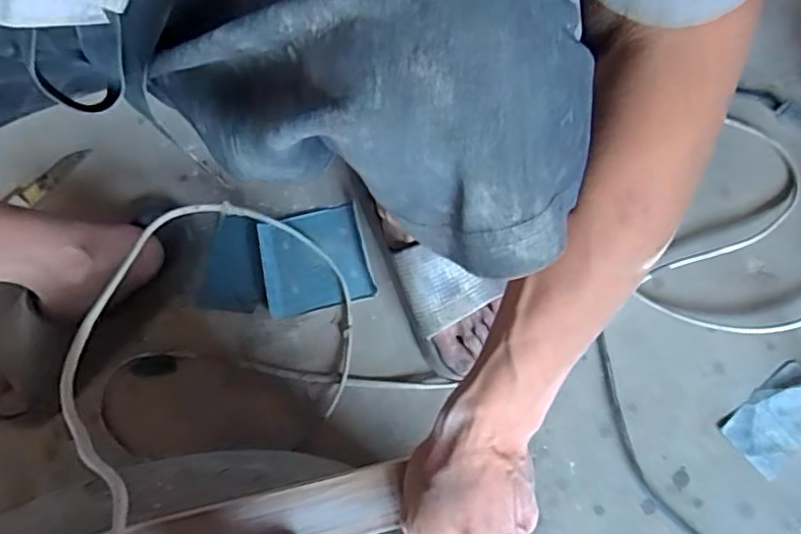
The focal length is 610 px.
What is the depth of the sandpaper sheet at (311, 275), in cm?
68.6
